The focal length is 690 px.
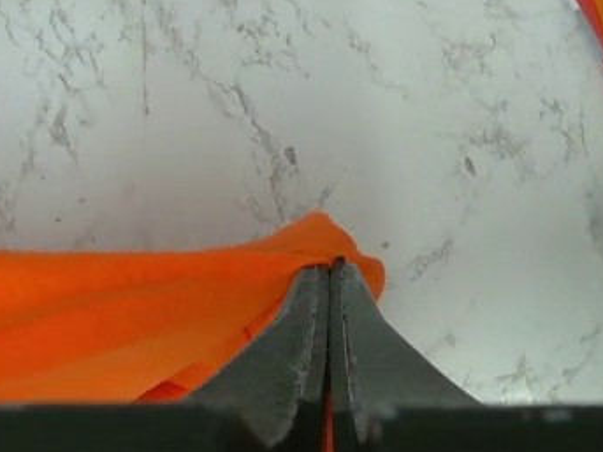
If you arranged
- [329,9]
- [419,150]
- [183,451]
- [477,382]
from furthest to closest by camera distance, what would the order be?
[329,9] > [419,150] > [477,382] > [183,451]

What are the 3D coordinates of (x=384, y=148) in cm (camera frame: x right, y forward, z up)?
(6.0, 49.0, 5.6)

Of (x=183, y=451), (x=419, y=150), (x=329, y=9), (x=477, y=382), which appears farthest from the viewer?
(x=329, y=9)

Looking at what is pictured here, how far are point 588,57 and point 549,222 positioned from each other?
0.123 m

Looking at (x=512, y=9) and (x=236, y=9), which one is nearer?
(x=512, y=9)

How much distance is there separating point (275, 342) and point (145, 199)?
43.6 centimetres

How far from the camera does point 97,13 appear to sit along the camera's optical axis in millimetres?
557

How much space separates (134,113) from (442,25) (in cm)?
24.4

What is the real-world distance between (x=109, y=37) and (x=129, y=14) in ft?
0.079

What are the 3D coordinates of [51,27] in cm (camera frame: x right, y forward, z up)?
(-20.4, 56.3, 16.3)

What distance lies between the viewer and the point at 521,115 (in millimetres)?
474

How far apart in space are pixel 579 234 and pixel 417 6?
8.03 inches

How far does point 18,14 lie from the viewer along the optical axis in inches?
22.49

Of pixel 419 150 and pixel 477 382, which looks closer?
pixel 477 382

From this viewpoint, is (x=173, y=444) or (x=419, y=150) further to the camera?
(x=419, y=150)

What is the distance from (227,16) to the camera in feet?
1.748

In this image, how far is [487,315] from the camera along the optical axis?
0.457 meters

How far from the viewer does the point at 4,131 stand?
1.820 ft

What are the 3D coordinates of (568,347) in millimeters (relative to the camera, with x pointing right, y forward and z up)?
(174, 443, -79)

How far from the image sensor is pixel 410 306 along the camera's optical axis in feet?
1.536

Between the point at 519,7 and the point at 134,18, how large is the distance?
0.300 meters

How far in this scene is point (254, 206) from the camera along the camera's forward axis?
0.502 m

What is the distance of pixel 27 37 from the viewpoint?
1.856 feet
